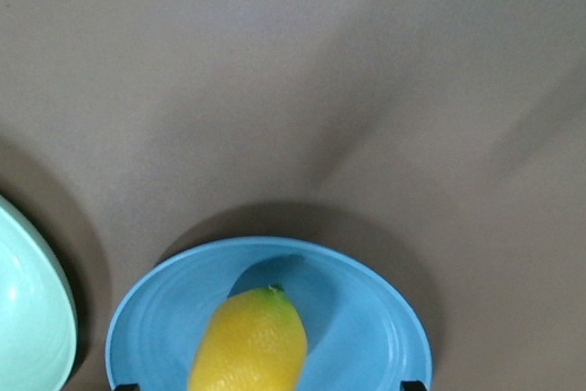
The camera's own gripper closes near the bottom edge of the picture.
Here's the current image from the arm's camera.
to point at the mint-green plate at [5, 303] how must the gripper move in left right and up down Answer: Left 168 mm; up 3 mm
What left-right shift would put the TCP in line with the lemon? Answer: Left 15 mm
What advance is still needed to bring the fingertips level with the lemon? Answer: 53 mm
How far back from the lens is the mint-green plate? Answer: 264 mm
